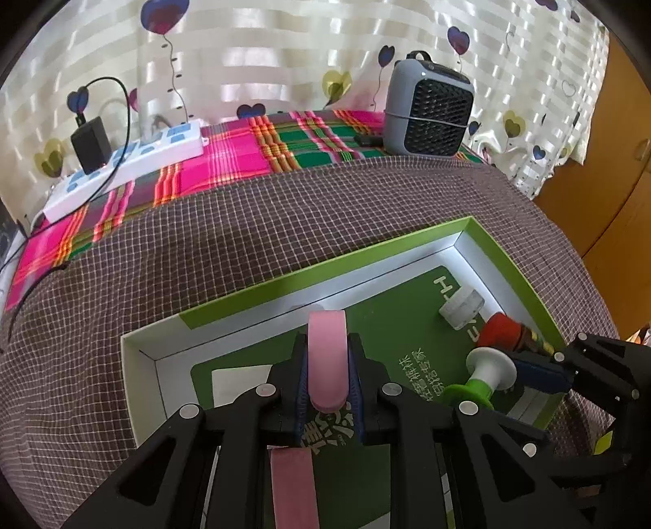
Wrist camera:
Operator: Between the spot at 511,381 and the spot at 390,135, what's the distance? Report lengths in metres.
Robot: About 0.27 metres
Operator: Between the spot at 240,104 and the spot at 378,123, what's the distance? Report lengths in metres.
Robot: About 0.22 metres
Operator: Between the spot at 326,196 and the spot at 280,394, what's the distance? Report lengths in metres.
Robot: About 0.18 metres
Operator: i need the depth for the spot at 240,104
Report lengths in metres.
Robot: About 0.30 metres
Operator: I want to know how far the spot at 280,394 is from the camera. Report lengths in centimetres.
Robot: About 8 centimetres
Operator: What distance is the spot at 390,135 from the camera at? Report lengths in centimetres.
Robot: About 25 centimetres
